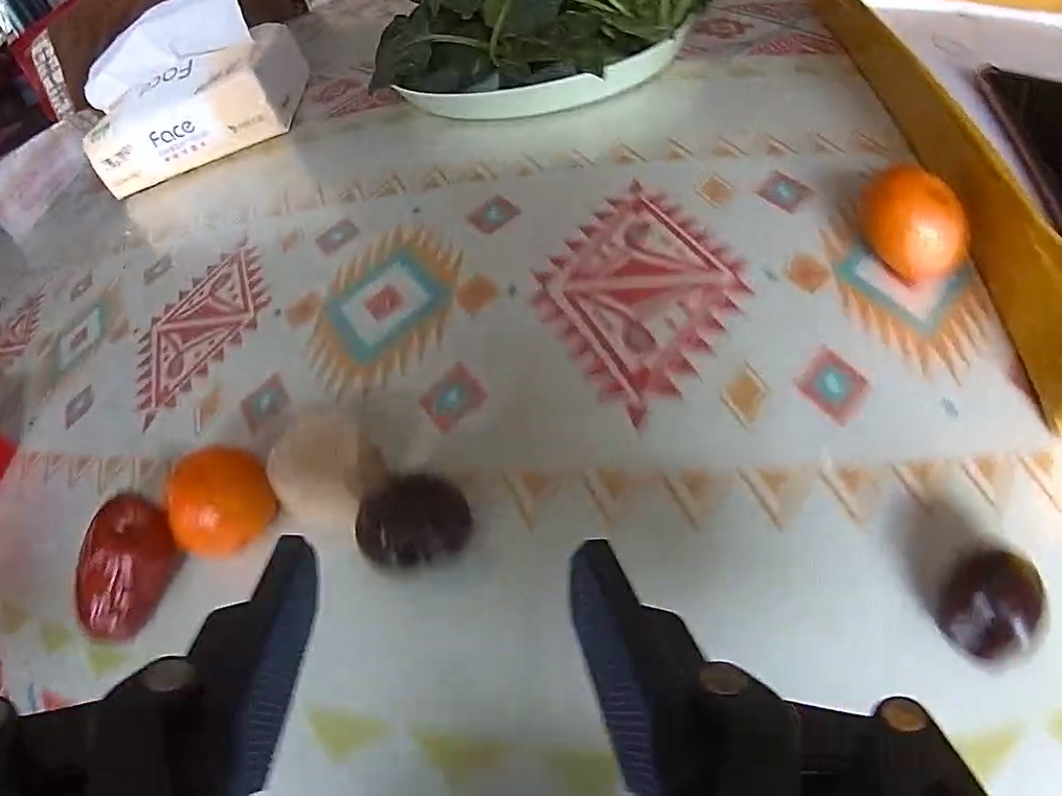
If a detector's box for the dark round fruit near (410, 520) landed squarely on the wrinkled dark red fruit near (132, 558), is the box displaced to the left or right of where it belongs?
1: right
2: left
2
Turning the camera which way, right or left, would succeed in moving the wrinkled dark red fruit near (132, 558) toward the centre of the frame?
1: right
2: left
2
